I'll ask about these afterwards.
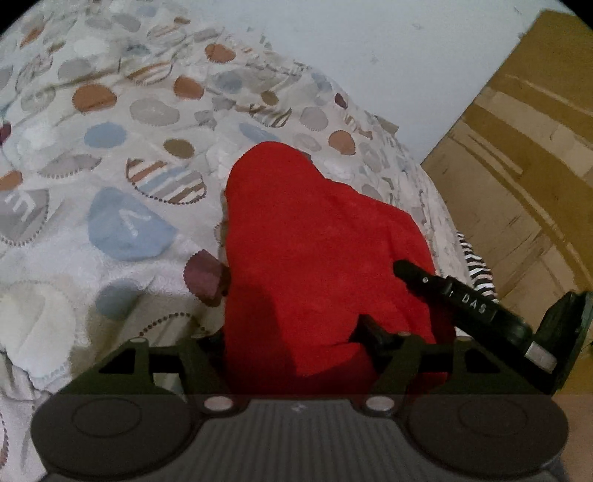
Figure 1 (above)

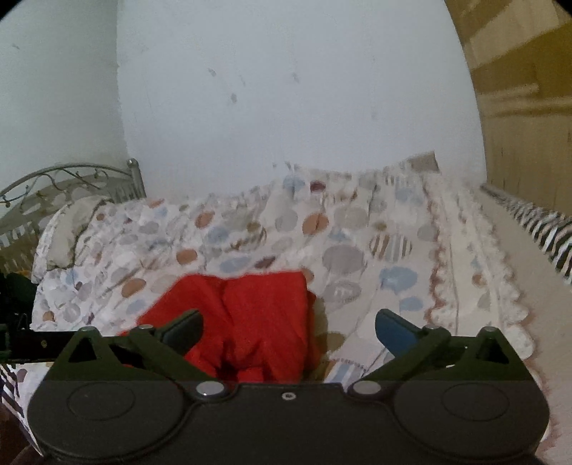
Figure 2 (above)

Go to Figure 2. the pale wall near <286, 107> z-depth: 53.1 inches
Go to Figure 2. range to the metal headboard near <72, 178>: 48.8 inches
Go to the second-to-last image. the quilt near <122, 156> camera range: 8.3 inches
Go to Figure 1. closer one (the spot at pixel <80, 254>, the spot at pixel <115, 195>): The spot at pixel <80, 254>
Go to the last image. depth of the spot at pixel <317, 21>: 43.3 inches
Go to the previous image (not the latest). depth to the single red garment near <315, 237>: 6.6 inches
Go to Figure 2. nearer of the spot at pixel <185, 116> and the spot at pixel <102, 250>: The spot at pixel <102, 250>
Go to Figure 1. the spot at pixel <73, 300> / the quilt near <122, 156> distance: 5.9 inches
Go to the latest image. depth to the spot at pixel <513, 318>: 8.2 inches
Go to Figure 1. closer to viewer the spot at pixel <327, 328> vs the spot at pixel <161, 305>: The spot at pixel <327, 328>
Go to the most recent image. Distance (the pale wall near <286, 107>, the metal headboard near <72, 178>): 55.5 inches
